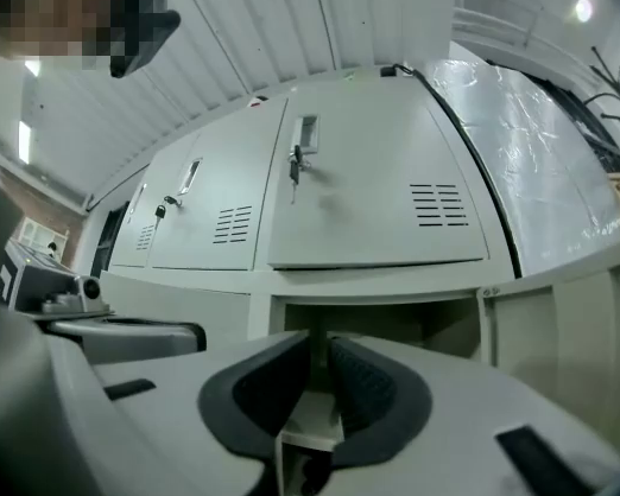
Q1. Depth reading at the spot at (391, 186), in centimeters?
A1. 20.1 cm.

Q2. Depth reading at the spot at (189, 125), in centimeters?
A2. 131.6 cm.

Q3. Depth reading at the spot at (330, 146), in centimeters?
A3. 24.1 cm.

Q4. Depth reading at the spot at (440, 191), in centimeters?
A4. 18.7 cm.

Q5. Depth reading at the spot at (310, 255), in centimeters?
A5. 19.3 cm.

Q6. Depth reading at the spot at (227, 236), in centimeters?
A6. 26.3 cm.

